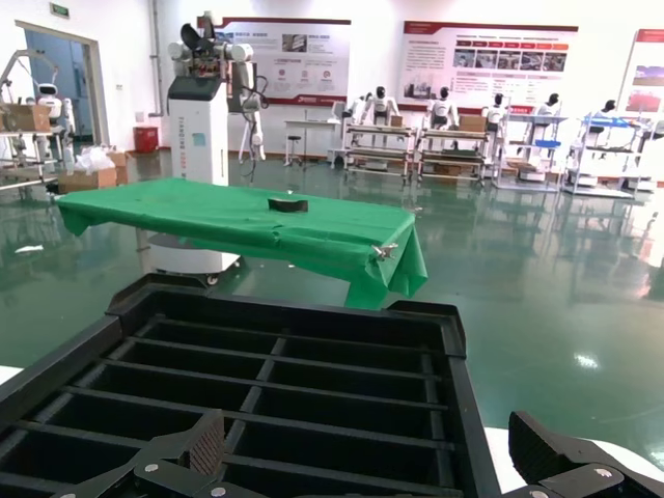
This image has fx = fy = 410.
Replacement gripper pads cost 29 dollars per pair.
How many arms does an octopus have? Eight arms.
What margin of depth does the spot at pixel column 14, row 95 have over the green-draped bench at column 249, row 223 in feet? About 12.0 feet.
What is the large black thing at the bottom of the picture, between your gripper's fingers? It is a black tray-like container divided into compartments by bars.
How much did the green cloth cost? Can't tell from the photo.
how far away is the spot at pixel column 465, row 230 from the camera in this shot
Give it in feet. About 13.1 feet.
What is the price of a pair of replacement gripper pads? A pair of replacement gripper pads costs 29 dollars.
Let me check the distance from the green-draped bench at column 249, row 223 to the crate at column 281, row 364. Give it in feet. About 2.9 feet.
Distance to the spot at pixel column 74, row 186 exceeds distance to the crate at column 281, row 364 by how much in feet? About 12.5 feet.
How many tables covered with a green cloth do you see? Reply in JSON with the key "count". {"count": 1}
